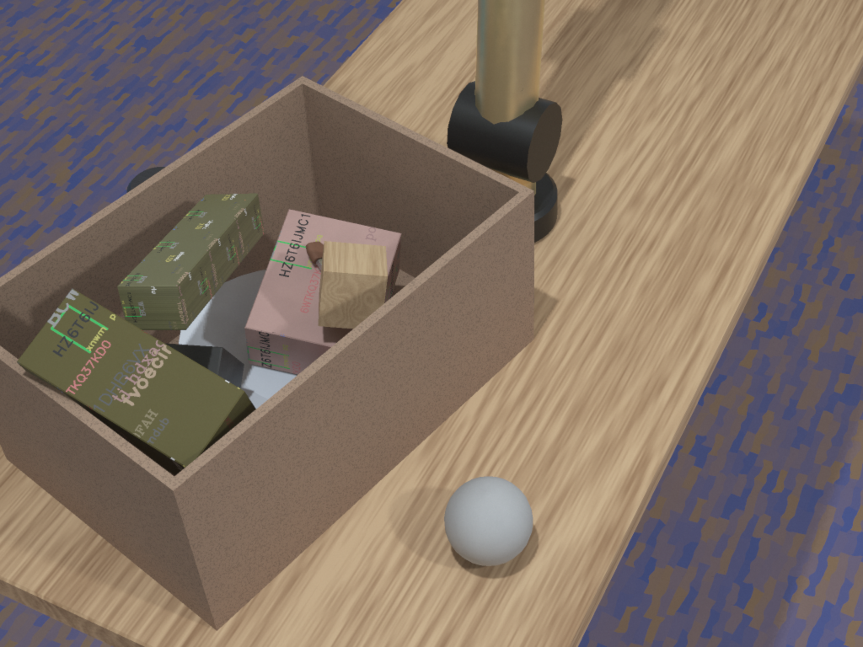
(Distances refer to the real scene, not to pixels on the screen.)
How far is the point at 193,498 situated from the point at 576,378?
387mm

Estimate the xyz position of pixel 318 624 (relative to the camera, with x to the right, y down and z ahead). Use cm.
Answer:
(-8.4, 22.3, 99.7)

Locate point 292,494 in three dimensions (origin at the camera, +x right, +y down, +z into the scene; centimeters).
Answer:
(-10.3, 12.6, 99.3)

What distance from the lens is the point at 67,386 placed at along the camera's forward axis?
3.060ft

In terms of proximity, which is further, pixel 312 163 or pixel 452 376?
pixel 312 163

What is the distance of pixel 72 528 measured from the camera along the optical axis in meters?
1.07

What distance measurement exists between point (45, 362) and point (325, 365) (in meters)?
0.20

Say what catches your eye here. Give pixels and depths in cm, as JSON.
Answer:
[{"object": "box", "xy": [191, 262], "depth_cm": 98.8}, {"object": "ball", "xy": [488, 521], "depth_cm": 98.1}]

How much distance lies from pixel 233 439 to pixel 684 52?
0.80m

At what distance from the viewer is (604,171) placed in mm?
1345

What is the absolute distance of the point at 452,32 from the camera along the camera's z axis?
153.3 centimetres

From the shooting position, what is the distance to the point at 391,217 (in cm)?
121.6

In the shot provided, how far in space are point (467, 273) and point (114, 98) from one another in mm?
2243

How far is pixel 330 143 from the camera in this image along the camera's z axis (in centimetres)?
121.2

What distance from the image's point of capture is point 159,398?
924mm

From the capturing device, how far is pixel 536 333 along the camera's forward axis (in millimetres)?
1194

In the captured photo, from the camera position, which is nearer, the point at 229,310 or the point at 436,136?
the point at 229,310

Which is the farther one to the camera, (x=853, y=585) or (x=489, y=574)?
(x=853, y=585)
